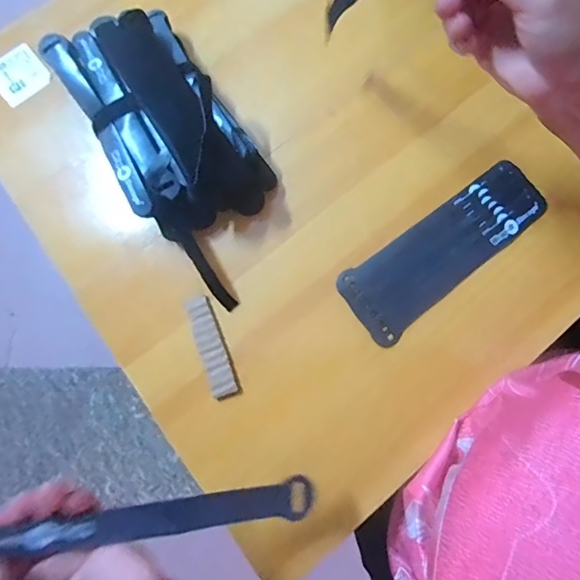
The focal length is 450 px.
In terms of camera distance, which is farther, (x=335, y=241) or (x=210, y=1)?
(x=210, y=1)

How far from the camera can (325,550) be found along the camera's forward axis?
37.0cm

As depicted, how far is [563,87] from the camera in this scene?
23.3 centimetres

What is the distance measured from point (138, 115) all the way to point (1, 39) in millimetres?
208

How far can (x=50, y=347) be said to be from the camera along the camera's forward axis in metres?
0.99

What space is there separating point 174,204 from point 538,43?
0.30 meters

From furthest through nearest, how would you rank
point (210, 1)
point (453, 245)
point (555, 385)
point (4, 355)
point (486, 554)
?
1. point (4, 355)
2. point (210, 1)
3. point (453, 245)
4. point (555, 385)
5. point (486, 554)

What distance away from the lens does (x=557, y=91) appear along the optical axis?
0.24 m

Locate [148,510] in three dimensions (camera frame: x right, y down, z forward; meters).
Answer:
(-0.082, 0.131, 0.314)

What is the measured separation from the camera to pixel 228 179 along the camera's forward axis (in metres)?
0.41

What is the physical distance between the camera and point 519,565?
0.21m

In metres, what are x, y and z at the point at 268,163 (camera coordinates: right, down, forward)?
(-0.019, -0.124, 0.422)

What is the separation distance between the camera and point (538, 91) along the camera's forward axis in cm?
24.4

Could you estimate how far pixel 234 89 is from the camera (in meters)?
0.44

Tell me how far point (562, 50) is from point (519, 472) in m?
0.24

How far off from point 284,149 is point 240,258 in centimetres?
11.3

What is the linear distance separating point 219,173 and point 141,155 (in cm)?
6.7

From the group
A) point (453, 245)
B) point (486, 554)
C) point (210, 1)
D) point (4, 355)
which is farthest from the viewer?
point (4, 355)

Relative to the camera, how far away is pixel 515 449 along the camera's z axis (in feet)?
0.81

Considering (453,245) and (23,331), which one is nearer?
(453,245)

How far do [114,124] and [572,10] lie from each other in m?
0.38

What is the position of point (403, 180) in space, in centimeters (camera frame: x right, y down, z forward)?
(10.9, -10.7, 40.5)

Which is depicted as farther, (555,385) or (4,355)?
(4,355)
